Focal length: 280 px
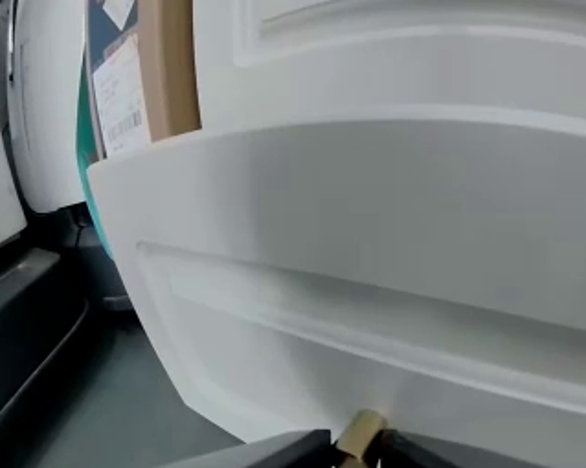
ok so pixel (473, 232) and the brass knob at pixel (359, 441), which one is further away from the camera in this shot brass knob at pixel (359, 441)
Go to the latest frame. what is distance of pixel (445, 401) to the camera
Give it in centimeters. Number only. 7.8
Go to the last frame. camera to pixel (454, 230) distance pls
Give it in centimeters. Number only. 6.8
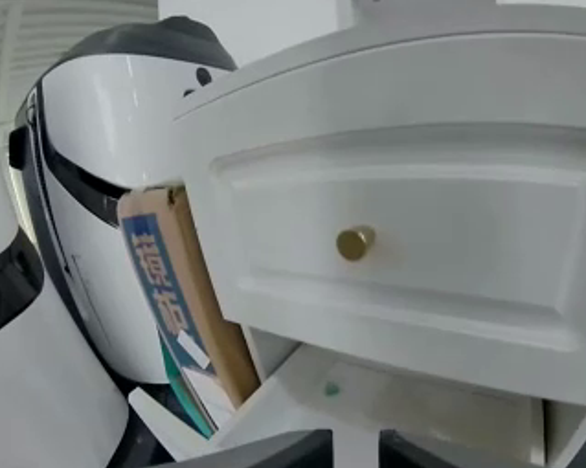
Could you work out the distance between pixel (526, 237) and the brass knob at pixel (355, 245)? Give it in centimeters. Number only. 9.3
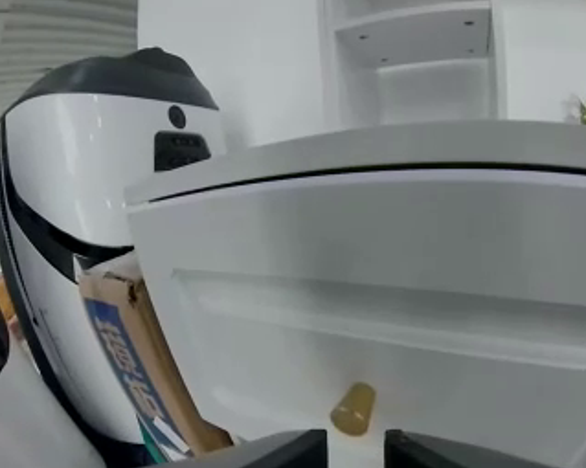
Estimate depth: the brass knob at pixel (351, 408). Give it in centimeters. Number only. 10.8
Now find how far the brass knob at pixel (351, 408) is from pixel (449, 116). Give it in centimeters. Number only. 65.8
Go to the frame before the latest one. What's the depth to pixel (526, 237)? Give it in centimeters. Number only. 11.5
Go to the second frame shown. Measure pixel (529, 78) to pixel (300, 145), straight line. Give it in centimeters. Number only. 13.6
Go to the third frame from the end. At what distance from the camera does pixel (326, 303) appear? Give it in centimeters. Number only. 10.0
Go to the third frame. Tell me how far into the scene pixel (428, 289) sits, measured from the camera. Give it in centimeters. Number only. 9.7
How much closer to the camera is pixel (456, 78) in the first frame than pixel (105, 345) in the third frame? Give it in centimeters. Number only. 18.7
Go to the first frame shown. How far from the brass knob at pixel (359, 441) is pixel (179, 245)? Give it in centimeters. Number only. 11.9
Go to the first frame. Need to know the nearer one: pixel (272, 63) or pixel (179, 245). pixel (179, 245)
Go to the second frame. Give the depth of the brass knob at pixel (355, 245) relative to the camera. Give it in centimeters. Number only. 15.3
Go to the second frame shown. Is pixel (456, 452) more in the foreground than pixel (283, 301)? Yes
